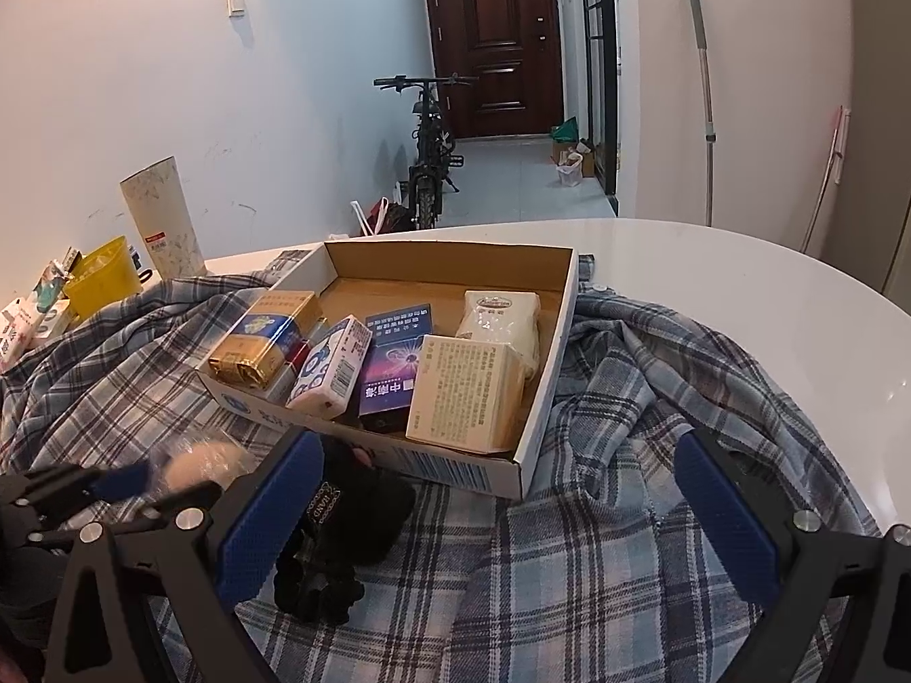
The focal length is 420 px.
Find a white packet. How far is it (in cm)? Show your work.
Pixel: (500, 318)
Endpoints: (456, 332), (538, 335)
Apparent span = √((538 - 456)² + (335 - 332)²) = 82 px
Actual span ≈ 5.2 cm
Depth = focal length · actual span / apparent span = 420 · 5.2 / 82 = 26.6 cm
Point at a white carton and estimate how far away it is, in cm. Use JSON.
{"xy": [331, 366], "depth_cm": 23.1}
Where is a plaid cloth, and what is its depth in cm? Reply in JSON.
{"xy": [599, 568], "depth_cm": 15.7}
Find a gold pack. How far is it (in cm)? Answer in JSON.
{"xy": [259, 342], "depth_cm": 24.6}
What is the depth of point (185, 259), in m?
0.419
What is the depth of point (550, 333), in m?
0.289
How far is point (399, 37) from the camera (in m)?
2.469
